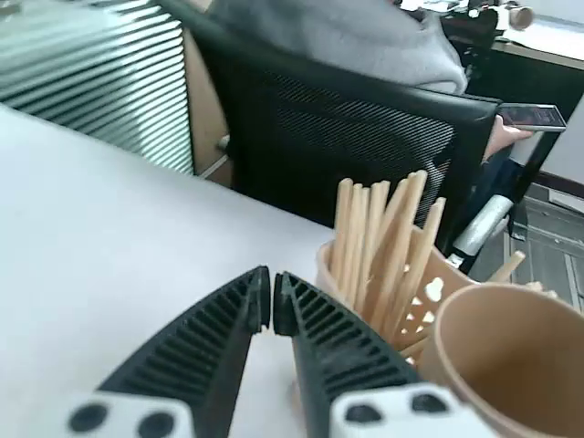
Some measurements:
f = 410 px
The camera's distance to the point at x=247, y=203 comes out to 492 mm.
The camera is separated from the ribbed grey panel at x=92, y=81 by 886 mm.
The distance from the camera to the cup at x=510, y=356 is 196 mm.
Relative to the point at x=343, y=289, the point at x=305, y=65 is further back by 224 mm.
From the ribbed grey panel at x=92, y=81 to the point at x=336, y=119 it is 648 mm.
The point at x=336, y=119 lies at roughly 497 mm from the camera.
